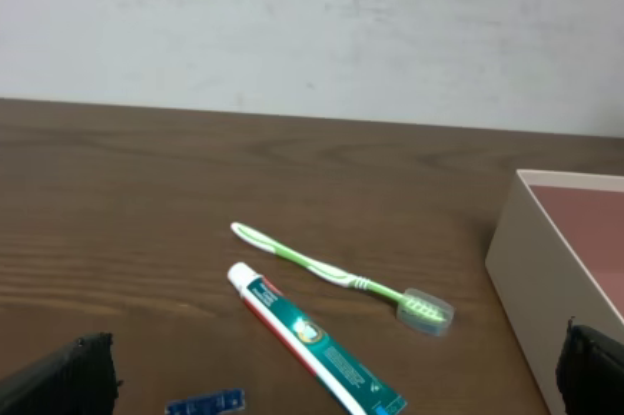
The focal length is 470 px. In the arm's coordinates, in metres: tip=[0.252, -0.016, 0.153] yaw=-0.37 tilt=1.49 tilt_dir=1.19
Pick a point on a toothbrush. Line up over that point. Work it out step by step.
Toothbrush: pixel (425, 311)
Where the gripper would land: below the picture
Offset right in the picture ≈ 0.086 m
Offset up in the picture ≈ 0.164 m
Picture right, in the arm's axes = (cos(yaw), sin(yaw)) = (cos(-0.37), sin(-0.37)) = (0.932, -0.362)
Picture up, in the arm's axes = (-sin(yaw), cos(yaw)) = (0.362, 0.932)
Move = offset right × picture right + offset up × picture up = 0.086 × (0.932, -0.362) + 0.164 × (0.362, 0.932) = (0.140, 0.122) m
Goal = tip + move = (0.252, -0.016) + (0.140, 0.122) = (0.392, 0.106) m
Length of the move = √(0.140² + 0.122²) = 0.186 m
Already lined up (within 0.02 m)? 0.186 ≥ 0.02, so no
